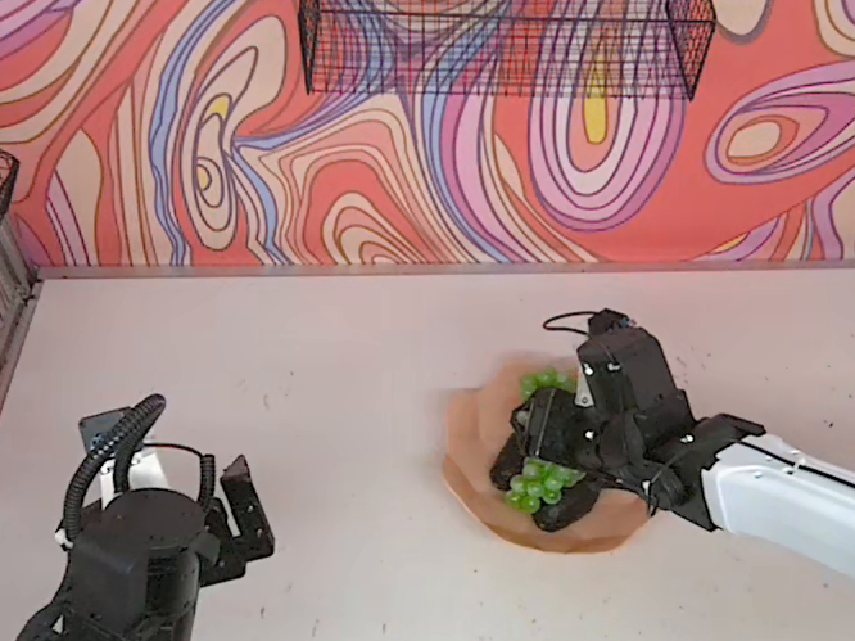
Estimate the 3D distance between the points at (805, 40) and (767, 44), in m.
0.042
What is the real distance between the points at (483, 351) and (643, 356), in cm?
42.4
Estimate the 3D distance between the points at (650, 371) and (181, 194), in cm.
69.8
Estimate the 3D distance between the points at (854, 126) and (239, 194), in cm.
75.7
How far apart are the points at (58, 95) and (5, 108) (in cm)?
6.4
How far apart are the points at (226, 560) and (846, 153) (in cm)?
91.2
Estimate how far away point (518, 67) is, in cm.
107.4
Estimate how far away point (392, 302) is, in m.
1.248
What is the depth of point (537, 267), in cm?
127.5
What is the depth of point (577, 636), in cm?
92.5
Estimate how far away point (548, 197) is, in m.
1.206
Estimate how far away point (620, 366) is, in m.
0.722
